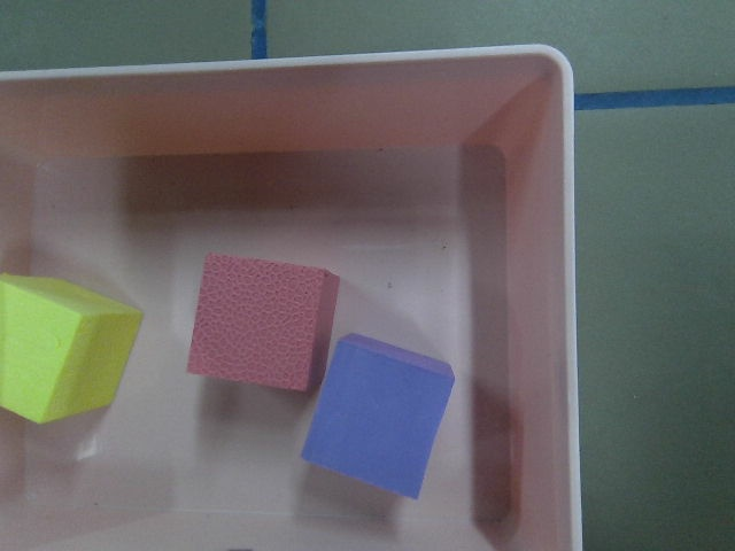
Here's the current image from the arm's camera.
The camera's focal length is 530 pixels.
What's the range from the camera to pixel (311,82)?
244 mm
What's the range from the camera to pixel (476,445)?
310 mm
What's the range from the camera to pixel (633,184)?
313 mm
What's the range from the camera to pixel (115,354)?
317 mm
